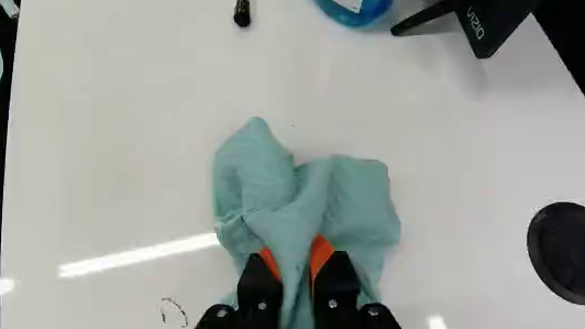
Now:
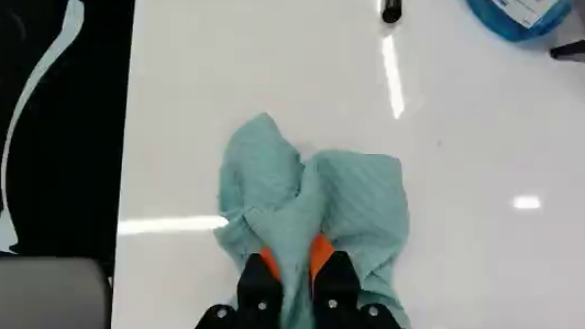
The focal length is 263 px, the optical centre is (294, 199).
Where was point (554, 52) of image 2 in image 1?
[394, 30]
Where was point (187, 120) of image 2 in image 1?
[62, 140]
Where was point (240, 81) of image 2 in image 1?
[109, 99]
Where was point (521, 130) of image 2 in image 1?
[365, 104]
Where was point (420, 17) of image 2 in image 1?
[273, 18]
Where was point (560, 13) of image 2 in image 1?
out of view
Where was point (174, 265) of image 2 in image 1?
[53, 272]
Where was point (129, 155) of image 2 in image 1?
[11, 180]
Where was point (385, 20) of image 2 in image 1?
[239, 25]
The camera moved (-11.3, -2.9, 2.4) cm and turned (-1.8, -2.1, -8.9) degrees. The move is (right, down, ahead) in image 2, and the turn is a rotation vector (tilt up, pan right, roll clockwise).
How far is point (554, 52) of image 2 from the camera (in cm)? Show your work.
Same point in image 1: (394, 30)
Lens distortion: too large to triangulate
Estimated depth ≈ 25.6 cm
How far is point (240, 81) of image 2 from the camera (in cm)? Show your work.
Same point in image 1: (109, 99)
Lens distortion: small
Without the rotation = (109, 99) rotated by (1.8, 2.1, 8.9) degrees = (139, 65)
Shift in x = 139 - 240 = -101 px
Pixels from centre = 139 - 294 = -155 px
Depth = (focal length × move right - pixels from centre × move ahead) / shift = (263 × (-11.3) - (-155) × 2.4) / (-101) = (-2971.9 - (-372)) / (-101) = -2599.9 / (-101) = 25.7 cm
